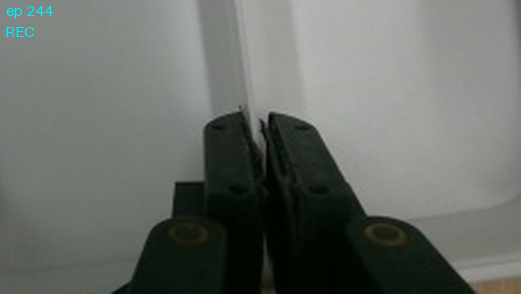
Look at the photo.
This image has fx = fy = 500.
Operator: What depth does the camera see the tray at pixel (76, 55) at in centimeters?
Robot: 16.0 cm
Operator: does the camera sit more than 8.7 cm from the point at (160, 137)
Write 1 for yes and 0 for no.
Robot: 1
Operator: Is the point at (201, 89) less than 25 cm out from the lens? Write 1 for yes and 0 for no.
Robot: 1
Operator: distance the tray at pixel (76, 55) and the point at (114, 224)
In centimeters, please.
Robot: 5.8 cm
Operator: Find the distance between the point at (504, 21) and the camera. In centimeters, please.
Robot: 17.0 cm
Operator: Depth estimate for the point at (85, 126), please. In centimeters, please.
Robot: 16.1 cm
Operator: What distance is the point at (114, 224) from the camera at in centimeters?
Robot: 16.2 cm
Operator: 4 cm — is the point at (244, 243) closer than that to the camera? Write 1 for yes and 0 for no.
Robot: 0
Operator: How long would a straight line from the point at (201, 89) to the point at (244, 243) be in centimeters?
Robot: 9.4 cm
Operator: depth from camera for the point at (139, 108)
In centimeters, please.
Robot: 16.3 cm
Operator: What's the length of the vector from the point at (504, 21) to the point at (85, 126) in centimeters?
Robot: 14.4 cm
